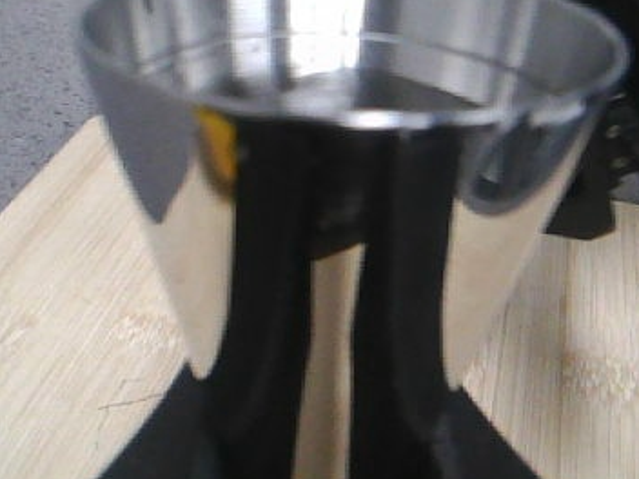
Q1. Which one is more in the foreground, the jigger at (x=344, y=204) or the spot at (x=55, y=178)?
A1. jigger at (x=344, y=204)

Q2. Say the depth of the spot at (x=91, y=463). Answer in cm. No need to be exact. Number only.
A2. 22

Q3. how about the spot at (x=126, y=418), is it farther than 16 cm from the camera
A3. yes

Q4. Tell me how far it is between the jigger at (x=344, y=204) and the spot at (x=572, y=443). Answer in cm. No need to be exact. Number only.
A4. 18

